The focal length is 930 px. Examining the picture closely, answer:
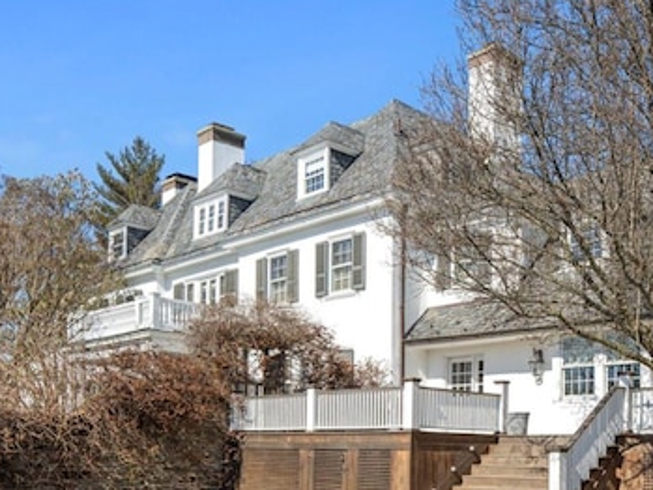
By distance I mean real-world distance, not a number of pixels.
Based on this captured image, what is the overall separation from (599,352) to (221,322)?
8078 mm

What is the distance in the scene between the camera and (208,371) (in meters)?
19.4

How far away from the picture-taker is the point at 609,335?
16.8 metres

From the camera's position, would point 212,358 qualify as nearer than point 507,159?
No

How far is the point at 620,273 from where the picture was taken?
43.5 feet

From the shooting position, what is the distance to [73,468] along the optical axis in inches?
679

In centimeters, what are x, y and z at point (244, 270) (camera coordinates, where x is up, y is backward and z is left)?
(-74, -2714, 235)

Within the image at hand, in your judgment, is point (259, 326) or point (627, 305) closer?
point (627, 305)

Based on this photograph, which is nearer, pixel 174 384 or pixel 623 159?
pixel 623 159

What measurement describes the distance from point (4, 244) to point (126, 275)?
9832 mm

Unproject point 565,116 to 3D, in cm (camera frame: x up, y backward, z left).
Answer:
(186, -1331, -346)

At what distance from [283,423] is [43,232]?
28.7 feet

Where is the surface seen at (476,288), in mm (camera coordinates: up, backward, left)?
(-660, -13825, -2248)

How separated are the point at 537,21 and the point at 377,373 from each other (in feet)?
32.9

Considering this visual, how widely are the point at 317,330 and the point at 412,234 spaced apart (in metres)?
7.47

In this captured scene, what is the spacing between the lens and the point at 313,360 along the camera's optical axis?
68.4ft

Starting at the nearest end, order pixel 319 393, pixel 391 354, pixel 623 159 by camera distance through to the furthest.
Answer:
1. pixel 623 159
2. pixel 319 393
3. pixel 391 354

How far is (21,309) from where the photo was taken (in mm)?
23112

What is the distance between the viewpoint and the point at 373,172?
78.1 feet

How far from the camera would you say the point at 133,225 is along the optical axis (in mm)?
35386

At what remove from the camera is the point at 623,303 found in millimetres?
13176

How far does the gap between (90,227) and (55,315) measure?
12.2 ft

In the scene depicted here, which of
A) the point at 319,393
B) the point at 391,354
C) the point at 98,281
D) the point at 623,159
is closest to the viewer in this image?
the point at 623,159
